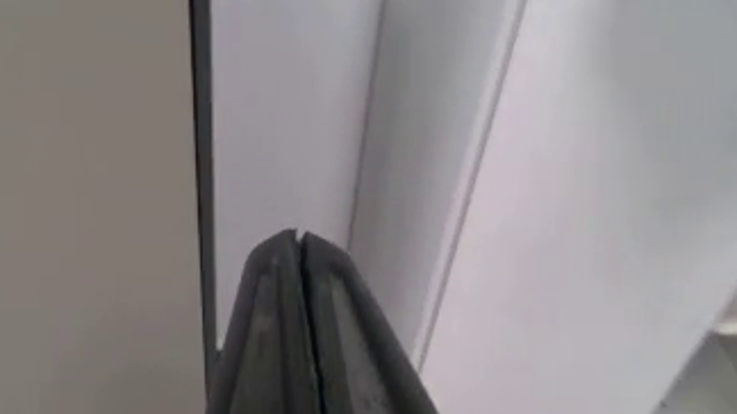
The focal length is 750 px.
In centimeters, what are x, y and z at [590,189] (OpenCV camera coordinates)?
(17.4, -1.1, 64.1)

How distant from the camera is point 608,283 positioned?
72.6cm

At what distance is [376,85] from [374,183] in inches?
4.41

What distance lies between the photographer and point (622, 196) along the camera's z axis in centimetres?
65.2

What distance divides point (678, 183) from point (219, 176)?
0.533 m

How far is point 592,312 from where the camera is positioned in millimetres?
752

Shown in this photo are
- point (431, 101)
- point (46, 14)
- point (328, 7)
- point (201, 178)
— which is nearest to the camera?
point (46, 14)

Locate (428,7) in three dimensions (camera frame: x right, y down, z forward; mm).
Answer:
(48, -170, 684)

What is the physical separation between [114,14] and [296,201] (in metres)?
0.561

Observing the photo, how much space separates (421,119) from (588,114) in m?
0.165

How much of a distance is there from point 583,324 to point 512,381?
10.2cm

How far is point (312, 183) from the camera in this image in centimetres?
99.1

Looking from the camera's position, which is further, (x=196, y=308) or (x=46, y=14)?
(x=196, y=308)

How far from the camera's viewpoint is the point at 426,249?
705 millimetres

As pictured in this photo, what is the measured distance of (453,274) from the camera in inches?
26.80

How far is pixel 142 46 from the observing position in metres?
0.477

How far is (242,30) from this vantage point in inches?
32.64

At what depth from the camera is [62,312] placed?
622mm

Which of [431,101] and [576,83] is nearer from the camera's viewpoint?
[576,83]

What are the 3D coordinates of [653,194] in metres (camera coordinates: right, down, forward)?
(0.227, -0.007, 0.656)

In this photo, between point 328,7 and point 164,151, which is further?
point 328,7

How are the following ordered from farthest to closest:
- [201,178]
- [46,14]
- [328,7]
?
1. [328,7]
2. [201,178]
3. [46,14]

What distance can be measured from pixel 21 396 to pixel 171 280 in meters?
0.231
